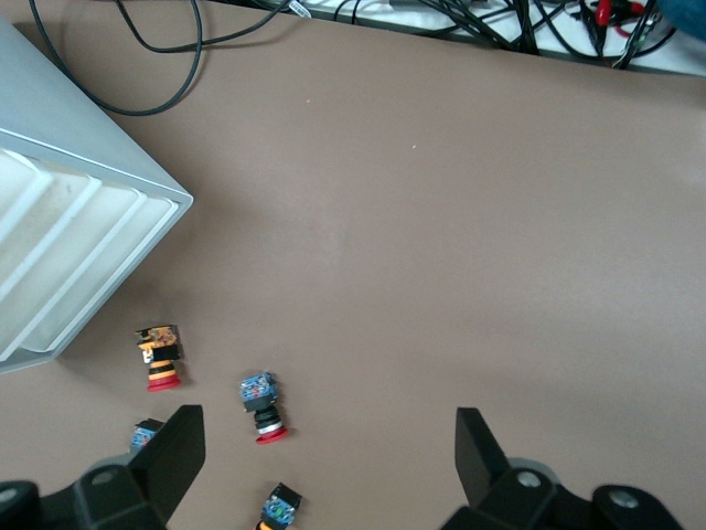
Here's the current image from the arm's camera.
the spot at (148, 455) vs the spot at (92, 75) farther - The spot at (92, 75).
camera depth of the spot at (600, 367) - 47.9 cm.
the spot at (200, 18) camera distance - 53.2 cm.
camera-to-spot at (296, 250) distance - 51.8 cm.
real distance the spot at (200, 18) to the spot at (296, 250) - 31.7 cm.
